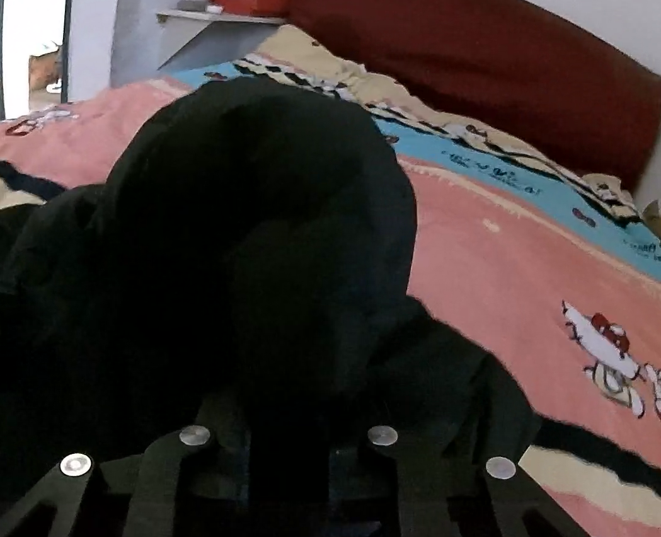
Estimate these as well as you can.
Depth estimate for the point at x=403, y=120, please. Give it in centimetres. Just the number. 98.3
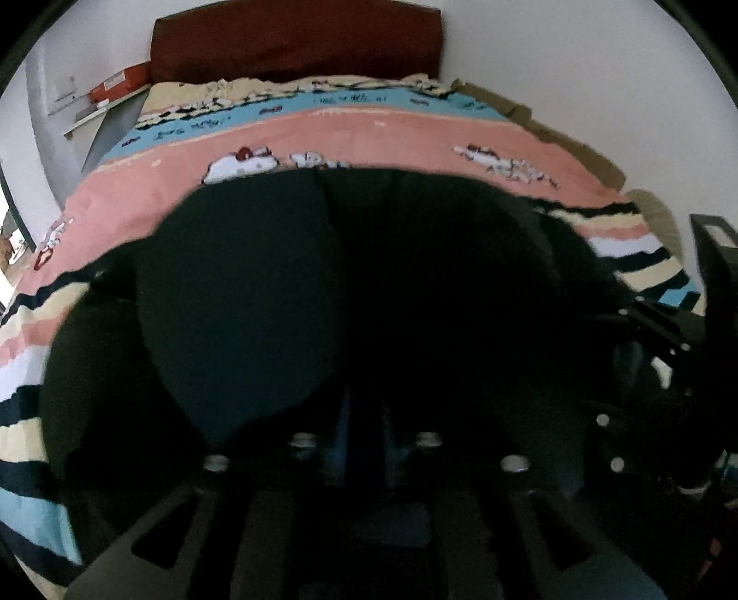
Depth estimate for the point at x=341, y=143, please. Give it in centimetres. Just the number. 49.9
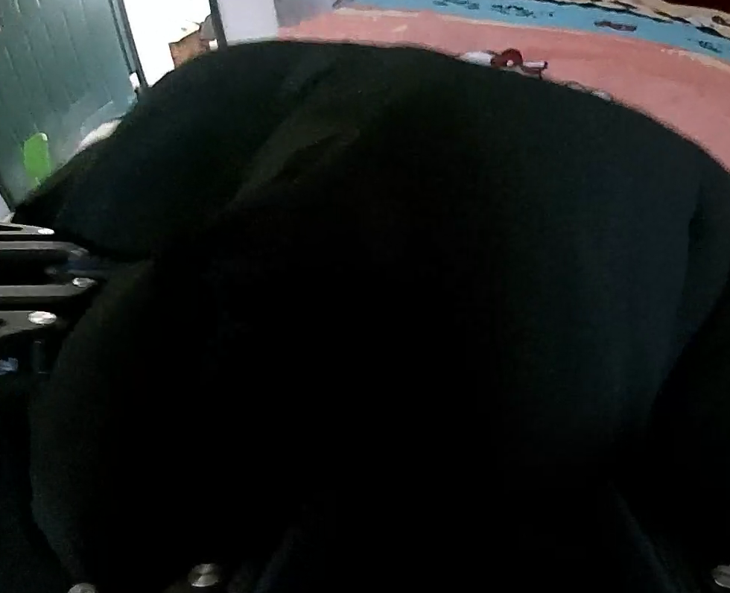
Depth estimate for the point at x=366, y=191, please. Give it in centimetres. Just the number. 10.9
